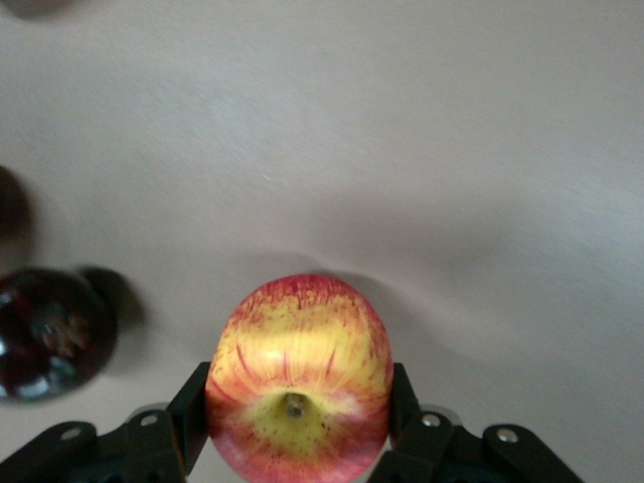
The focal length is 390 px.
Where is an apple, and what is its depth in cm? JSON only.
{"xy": [298, 382], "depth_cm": 11.7}
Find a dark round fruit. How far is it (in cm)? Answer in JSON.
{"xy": [56, 324], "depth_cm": 15.7}
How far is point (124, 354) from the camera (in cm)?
20.5
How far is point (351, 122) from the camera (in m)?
0.172
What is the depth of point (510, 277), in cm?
17.4
